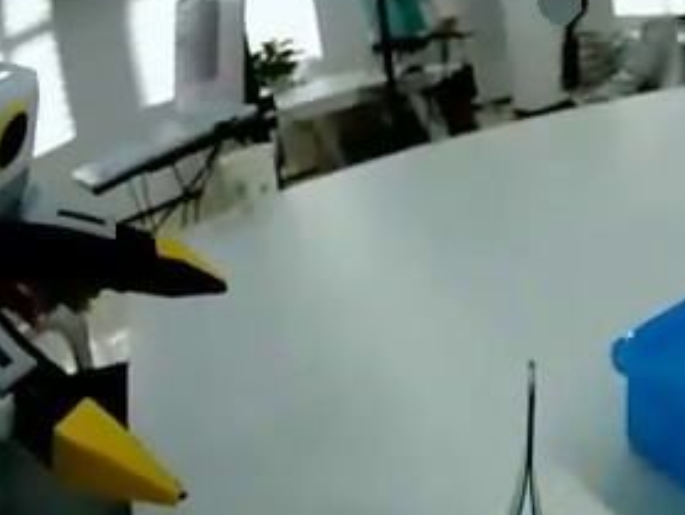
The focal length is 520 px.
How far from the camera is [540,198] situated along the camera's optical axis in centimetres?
47.3

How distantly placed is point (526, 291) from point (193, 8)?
80.7 cm

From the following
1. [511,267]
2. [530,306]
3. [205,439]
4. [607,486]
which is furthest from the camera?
[511,267]

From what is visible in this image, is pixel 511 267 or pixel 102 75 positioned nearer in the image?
pixel 511 267

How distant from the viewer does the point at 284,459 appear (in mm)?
250

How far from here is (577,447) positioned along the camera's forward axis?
0.20 metres

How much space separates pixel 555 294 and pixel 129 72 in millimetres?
4466

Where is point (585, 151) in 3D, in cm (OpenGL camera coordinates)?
(29.2, 13.5, -58.1)

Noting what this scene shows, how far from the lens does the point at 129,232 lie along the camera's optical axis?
0.806 ft

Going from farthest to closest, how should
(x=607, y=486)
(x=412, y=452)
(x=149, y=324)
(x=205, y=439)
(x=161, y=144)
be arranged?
1. (x=161, y=144)
2. (x=149, y=324)
3. (x=205, y=439)
4. (x=412, y=452)
5. (x=607, y=486)

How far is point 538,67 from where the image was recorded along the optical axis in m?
4.03

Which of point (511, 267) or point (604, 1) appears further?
point (604, 1)

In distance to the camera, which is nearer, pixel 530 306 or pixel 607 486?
pixel 607 486

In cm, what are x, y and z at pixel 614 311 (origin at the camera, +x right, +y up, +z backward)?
(16.0, -3.2, -27.7)

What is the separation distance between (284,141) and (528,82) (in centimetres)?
216.2

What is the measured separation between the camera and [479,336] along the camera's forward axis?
297 mm

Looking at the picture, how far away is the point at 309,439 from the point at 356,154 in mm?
2629

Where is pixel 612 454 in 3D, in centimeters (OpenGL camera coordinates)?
(11.0, -8.5, -18.8)

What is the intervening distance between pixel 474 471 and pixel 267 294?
0.26m

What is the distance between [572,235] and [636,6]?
5601mm

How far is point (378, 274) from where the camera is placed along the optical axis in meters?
0.41

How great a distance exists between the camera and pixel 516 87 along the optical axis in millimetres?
4405

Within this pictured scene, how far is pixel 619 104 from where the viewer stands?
2.646ft
